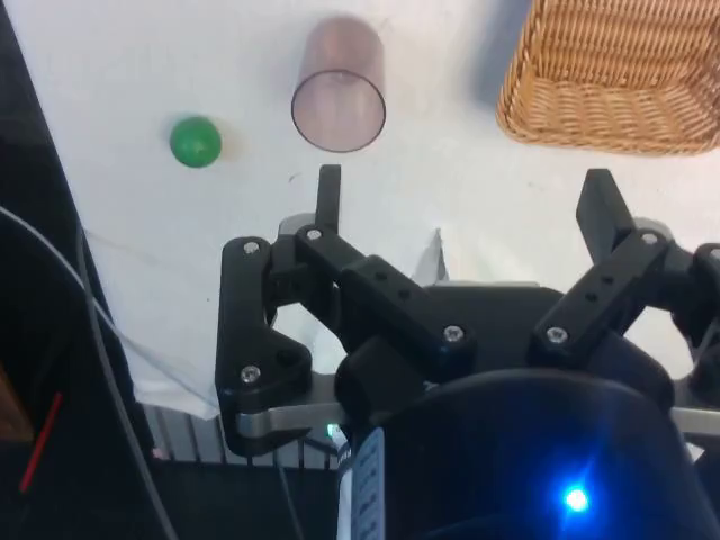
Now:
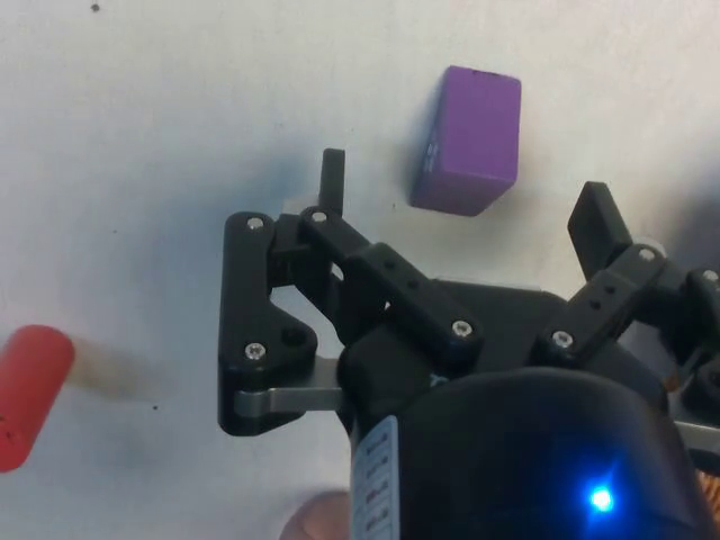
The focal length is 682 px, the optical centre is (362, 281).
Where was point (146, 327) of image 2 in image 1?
out of view
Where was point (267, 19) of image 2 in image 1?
out of view
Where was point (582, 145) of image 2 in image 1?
out of view
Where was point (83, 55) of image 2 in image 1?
out of view
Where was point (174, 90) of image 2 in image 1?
out of view
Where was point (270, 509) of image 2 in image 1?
[300, 34]
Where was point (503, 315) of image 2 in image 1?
moved
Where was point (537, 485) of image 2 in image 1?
on the gripper
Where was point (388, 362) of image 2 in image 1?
moved
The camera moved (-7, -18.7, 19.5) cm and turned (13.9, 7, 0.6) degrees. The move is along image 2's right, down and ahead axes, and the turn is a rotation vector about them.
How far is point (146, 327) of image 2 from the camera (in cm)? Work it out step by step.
Same point in image 1: out of view, so can't triangulate
Depth by eye ≈ 30.9 cm
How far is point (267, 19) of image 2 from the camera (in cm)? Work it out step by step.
Same point in image 1: out of view, so can't triangulate
Depth by eye ≈ 24.1 cm
